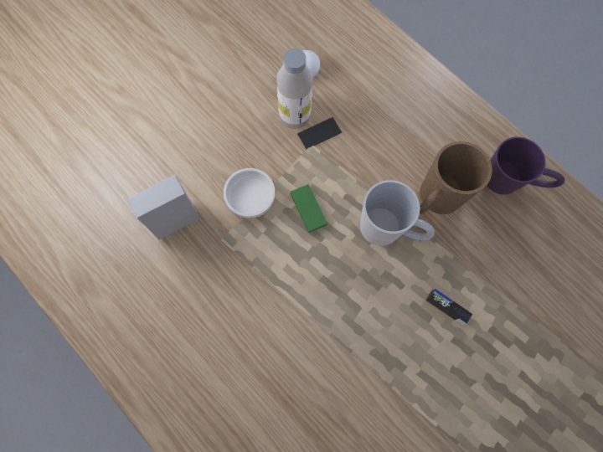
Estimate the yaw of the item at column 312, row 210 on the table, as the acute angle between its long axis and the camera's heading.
Around 27 degrees
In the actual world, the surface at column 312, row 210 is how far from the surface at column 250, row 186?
Around 10.2 cm
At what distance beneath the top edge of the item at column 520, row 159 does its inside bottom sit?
Around 6.3 cm
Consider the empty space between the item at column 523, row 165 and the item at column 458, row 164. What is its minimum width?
Around 2.8 cm
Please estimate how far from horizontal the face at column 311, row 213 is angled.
Around 0 degrees
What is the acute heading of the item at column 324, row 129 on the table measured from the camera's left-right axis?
Around 28 degrees
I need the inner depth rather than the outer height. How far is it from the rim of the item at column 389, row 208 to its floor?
Around 8.9 cm
